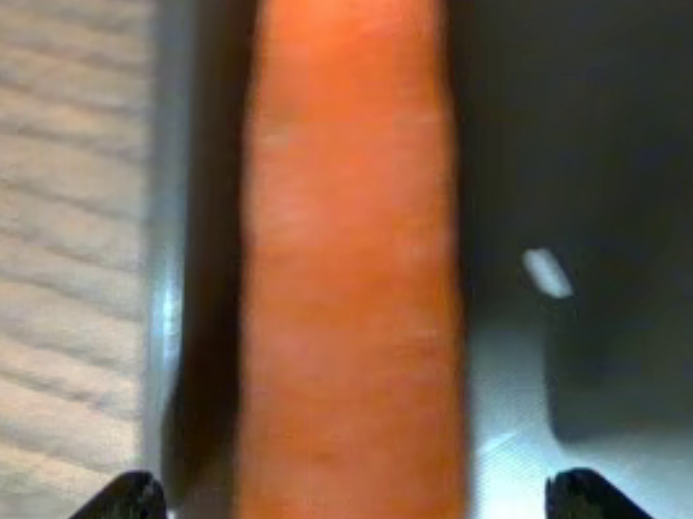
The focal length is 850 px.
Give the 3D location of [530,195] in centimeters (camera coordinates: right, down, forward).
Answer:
(2.2, -0.8, 10.0)

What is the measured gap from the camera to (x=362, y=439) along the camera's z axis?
9.3cm

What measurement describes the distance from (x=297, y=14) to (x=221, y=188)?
29 millimetres

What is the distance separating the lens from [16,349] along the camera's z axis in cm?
12.0

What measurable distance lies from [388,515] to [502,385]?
0.023 meters

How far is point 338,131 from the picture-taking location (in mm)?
85

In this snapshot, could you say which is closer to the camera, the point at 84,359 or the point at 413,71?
the point at 413,71

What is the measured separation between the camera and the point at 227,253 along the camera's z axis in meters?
0.109

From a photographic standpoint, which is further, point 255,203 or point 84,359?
point 84,359

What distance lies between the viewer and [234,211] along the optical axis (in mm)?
108

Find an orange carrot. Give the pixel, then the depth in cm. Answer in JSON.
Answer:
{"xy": [349, 216], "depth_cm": 8.6}

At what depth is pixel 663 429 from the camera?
10.5 cm

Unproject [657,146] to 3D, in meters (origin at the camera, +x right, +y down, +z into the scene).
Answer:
(0.036, -0.013, 0.095)

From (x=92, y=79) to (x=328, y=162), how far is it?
0.129 ft

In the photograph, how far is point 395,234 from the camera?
0.086 m

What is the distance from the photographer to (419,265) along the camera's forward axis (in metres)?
0.088

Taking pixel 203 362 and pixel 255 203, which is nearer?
pixel 255 203

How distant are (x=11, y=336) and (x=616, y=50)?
0.088m
